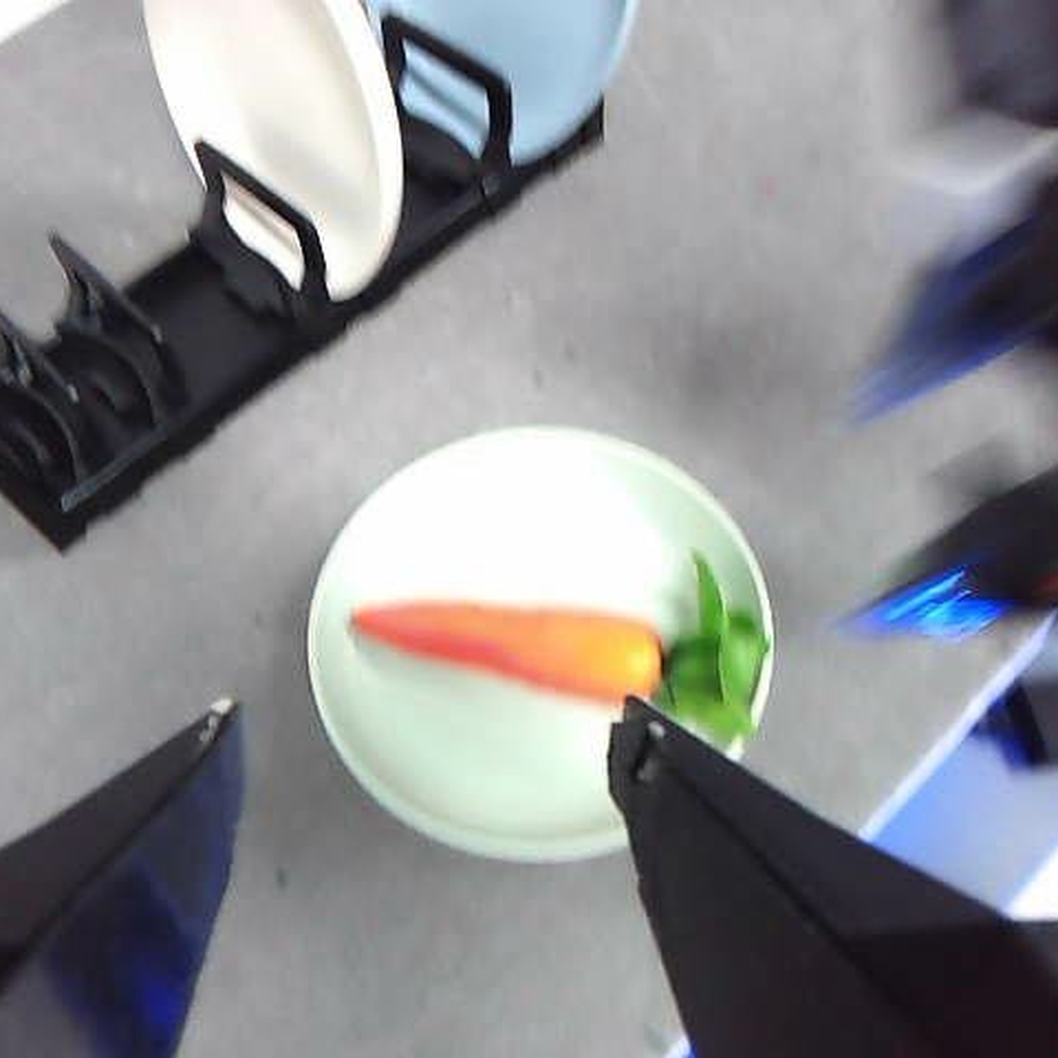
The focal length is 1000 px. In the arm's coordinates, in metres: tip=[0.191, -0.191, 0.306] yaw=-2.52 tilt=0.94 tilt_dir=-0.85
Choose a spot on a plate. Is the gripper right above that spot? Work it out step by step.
Plate: at (530, 516)
Spot straight below the gripper: (545, 1024)
Offset right in the image ≈ 0.008 m
Offset up in the image ≈ 0.223 m
Image right, in the arm's axes = (cos(yaw), sin(yaw)) = (cos(-2.52), sin(-2.52)) = (-0.813, -0.582)
Image up, in the arm's axes = (-sin(yaw), cos(yaw)) = (0.582, -0.813)
Move = offset right · image right + offset up · image up = 0.008 · (-0.813, -0.582) + 0.223 · (0.582, -0.813) = (0.123, -0.186) m
Goal = tip + move = (0.191, -0.191) + (0.123, -0.186) = (0.314, -0.377) m
Length of the move = √(0.123² + (-0.186)²) = 0.223 m
Lined up (within 0.02 m)? 0.223 ≥ 0.02, so no
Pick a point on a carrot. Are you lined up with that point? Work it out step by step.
Carrot: at (574, 651)
Spot straight below the gripper: (545, 1024)
Offset right in the image ≈ 0.023 m
Offset up in the image ≈ 0.136 m
Image right, in the arm's axes = (cos(yaw), sin(yaw)) = (cos(-2.52), sin(-2.52)) = (-0.813, -0.582)
Image up, in the arm's axes = (-sin(yaw), cos(yaw)) = (0.582, -0.813)
Move = offset right · image right + offset up · image up = 0.023 · (-0.813, -0.582) + 0.136 · (0.582, -0.813) = (0.060, -0.124) m
Goal = tip + move = (0.191, -0.191) + (0.060, -0.124) = (0.251, -0.315) m
Length of the move = √(0.060² + (-0.124)²) = 0.138 m
Lined up (within 0.02 m)? 0.138 ≥ 0.02, so no
